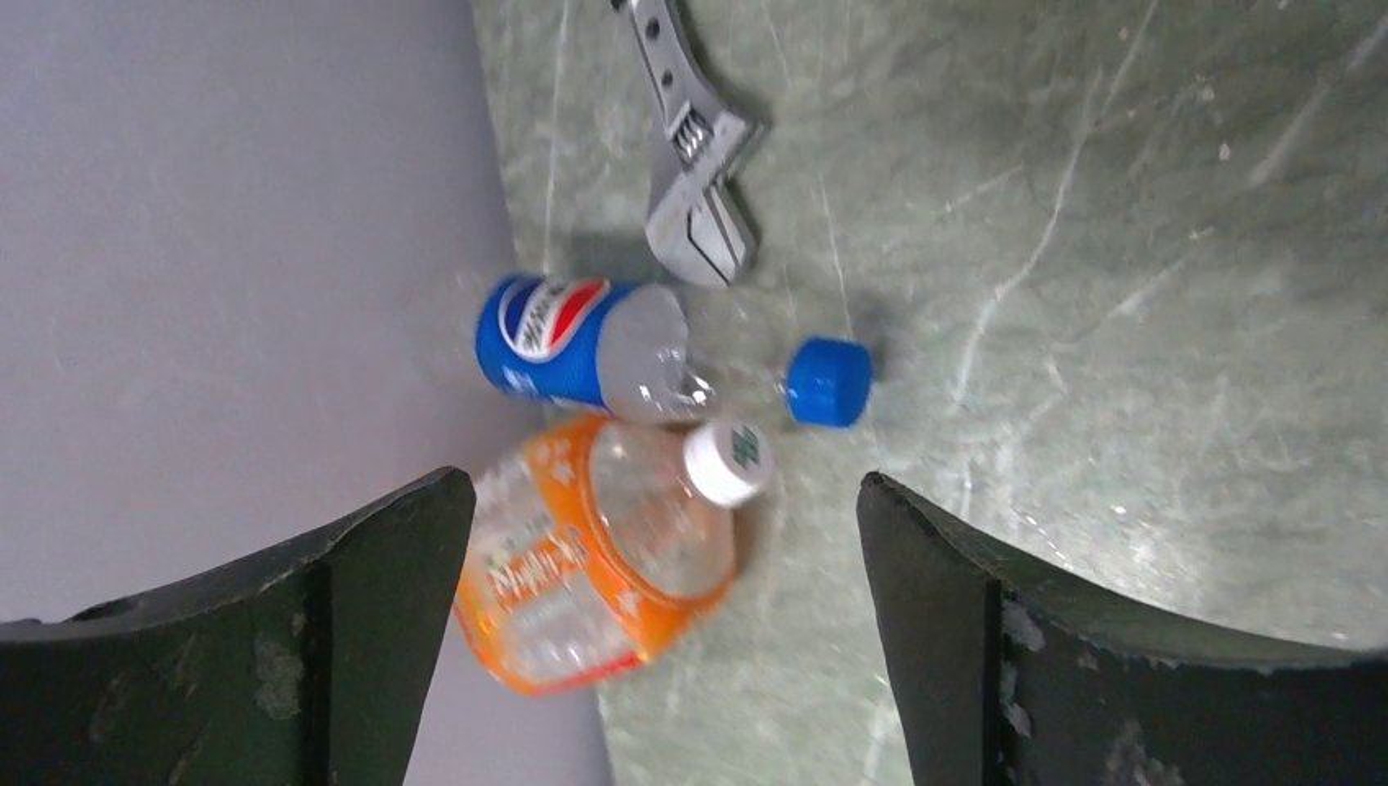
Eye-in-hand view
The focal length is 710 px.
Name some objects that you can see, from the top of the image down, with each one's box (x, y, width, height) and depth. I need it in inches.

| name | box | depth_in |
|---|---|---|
| metal adjustable wrench | [612, 0, 151, 287] | 11.0 |
| clear Pepsi bottle | [473, 273, 401, 154] | 10.4 |
| orange labeled plastic bottle | [453, 416, 321, 278] | 10.5 |

